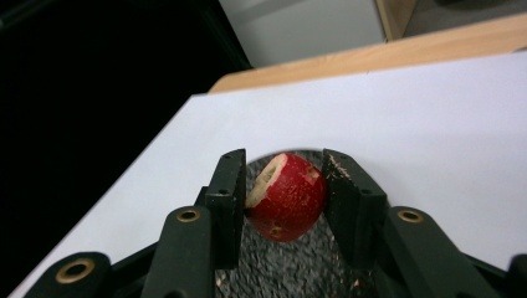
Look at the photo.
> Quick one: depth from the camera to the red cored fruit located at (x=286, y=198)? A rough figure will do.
It's roughly 3 in from the lens.
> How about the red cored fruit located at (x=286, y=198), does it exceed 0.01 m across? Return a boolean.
true
